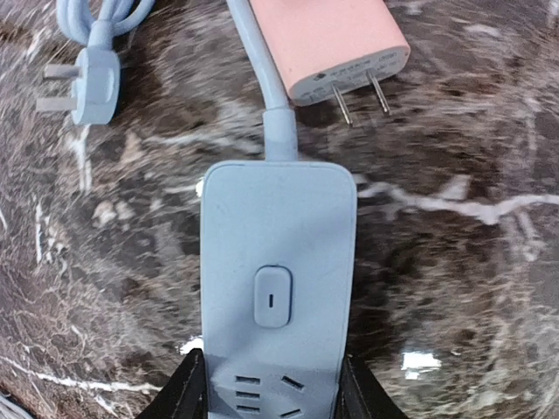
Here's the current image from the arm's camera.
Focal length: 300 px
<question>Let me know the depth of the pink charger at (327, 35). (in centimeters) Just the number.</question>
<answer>7.7</answer>
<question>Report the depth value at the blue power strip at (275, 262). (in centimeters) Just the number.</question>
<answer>8.1</answer>
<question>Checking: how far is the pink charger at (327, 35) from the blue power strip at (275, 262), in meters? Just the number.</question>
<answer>0.068</answer>
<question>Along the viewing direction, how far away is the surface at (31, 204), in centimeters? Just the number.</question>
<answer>15.4</answer>
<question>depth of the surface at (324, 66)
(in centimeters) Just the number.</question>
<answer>7.9</answer>
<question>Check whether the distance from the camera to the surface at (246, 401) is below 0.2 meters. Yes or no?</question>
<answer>yes</answer>
